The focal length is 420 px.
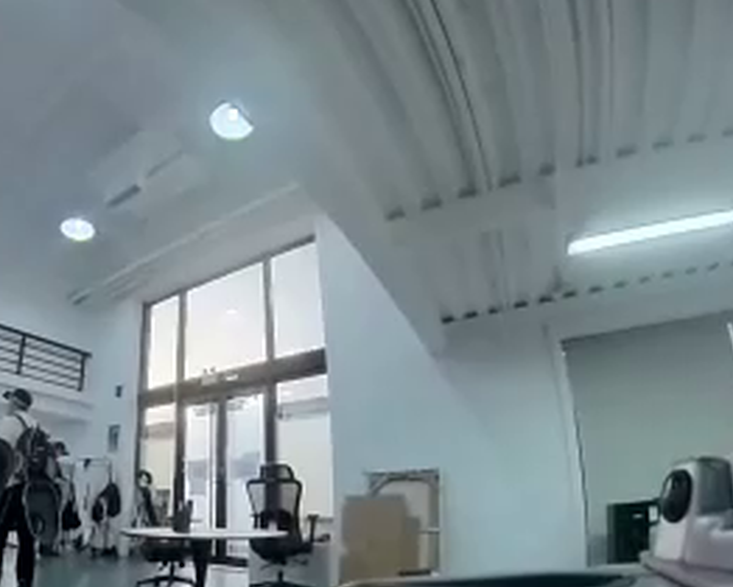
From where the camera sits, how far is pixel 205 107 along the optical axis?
456.6cm

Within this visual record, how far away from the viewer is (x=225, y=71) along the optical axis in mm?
1496

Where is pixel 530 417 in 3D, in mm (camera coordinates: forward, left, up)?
(3928, -1521, -1045)

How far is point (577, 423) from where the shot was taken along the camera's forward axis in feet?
12.572

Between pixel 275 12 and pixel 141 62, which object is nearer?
pixel 275 12

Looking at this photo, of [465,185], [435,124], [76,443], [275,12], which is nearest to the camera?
[275,12]

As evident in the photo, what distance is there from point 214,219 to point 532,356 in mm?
3958

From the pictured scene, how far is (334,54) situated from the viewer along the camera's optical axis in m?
1.794

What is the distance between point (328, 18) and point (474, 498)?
373.0 centimetres

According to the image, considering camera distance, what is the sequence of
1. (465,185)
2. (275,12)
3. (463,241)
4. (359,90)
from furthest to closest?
(463,241) → (465,185) → (359,90) → (275,12)

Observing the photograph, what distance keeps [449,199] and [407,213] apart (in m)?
0.268

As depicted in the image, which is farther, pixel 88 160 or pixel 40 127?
pixel 88 160

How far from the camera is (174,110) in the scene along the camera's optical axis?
14.777ft

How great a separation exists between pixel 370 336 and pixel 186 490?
3.215 m

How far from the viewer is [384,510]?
12.363 feet

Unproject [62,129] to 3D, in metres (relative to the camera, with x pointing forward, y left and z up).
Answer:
(4.272, 3.419, 2.244)

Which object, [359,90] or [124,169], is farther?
[124,169]

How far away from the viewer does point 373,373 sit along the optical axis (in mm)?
4544

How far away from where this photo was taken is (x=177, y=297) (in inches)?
248.18

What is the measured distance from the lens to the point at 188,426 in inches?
209.69

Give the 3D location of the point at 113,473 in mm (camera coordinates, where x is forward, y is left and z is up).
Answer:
(4847, 3472, -2526)

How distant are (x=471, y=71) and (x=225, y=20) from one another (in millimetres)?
1112

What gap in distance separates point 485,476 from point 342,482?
4.553 ft
